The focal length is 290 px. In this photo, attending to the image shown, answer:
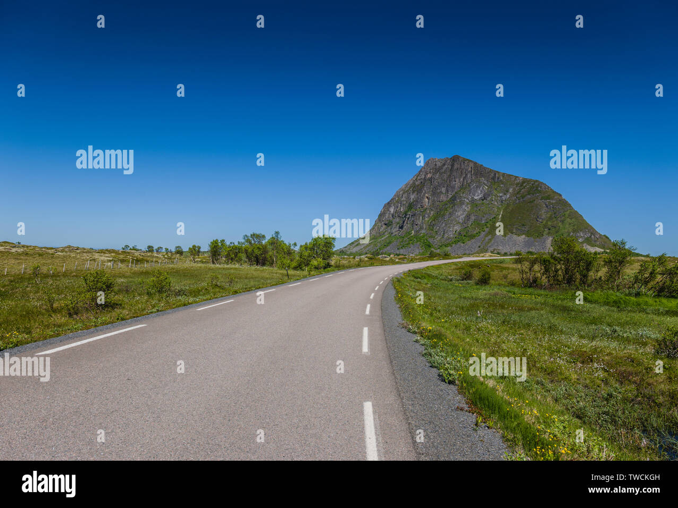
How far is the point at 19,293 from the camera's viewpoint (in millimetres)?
23346

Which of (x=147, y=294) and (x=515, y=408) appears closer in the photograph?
(x=515, y=408)

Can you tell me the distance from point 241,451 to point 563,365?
9.25 meters

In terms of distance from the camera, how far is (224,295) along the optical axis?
16.8 m

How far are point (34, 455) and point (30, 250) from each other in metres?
112

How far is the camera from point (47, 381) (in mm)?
4816

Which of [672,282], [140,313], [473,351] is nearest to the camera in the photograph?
[473,351]

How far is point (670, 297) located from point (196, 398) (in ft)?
98.6

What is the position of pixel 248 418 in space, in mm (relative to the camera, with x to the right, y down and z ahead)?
(-1189, 2173, 3879)

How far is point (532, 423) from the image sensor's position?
4.12 metres

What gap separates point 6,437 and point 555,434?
6.50 meters

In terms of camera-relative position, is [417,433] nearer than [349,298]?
Yes

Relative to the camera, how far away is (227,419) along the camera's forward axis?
3.84m

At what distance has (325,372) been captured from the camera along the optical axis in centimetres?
574

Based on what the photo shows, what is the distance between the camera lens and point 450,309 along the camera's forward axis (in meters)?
15.9

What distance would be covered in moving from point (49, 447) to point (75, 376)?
92.3 inches

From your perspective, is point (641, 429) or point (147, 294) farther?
point (147, 294)

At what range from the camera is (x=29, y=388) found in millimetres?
4523

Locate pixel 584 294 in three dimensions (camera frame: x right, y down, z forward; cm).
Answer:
(1853, 308, 2212)

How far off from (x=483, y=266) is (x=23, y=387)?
43092 millimetres

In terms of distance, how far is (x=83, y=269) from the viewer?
156 feet

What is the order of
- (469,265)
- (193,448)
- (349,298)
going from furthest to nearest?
(469,265), (349,298), (193,448)

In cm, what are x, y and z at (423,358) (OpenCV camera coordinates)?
(199, 248, 690)
